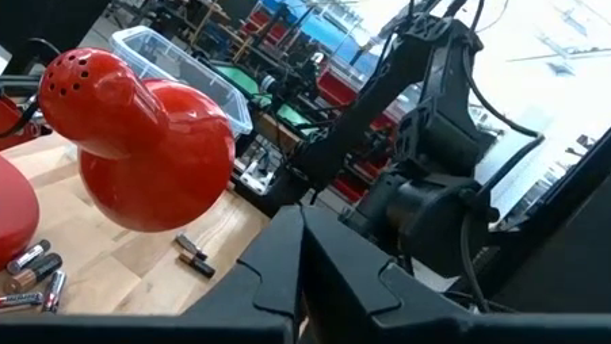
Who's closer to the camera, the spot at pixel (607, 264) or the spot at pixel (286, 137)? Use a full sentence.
Weighing the spot at pixel (607, 264) against the spot at pixel (286, 137) for camera distance, the nearer is the spot at pixel (286, 137).
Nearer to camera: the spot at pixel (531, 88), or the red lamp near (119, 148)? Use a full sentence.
Of the spot at pixel (531, 88) and the red lamp near (119, 148), the one in front from the camera's view is the red lamp near (119, 148).
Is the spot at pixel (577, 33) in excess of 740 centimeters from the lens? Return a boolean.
false
